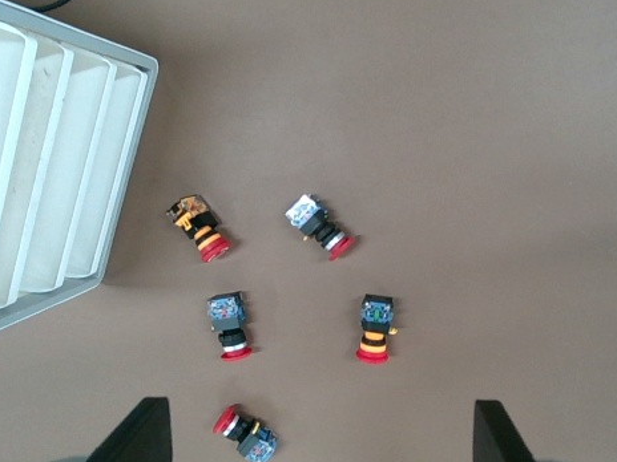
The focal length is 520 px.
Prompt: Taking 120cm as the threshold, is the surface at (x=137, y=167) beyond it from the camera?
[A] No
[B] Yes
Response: [A]

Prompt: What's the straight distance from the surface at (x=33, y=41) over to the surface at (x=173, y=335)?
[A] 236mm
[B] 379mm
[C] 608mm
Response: [B]

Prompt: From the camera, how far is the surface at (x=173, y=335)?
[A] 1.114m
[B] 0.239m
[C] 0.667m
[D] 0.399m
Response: [C]

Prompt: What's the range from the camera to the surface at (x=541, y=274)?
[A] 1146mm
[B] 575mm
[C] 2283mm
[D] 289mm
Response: [B]

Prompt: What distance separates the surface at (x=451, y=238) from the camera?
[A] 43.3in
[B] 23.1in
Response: [B]

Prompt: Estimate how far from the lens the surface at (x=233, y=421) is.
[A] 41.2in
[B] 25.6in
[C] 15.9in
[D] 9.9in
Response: [B]

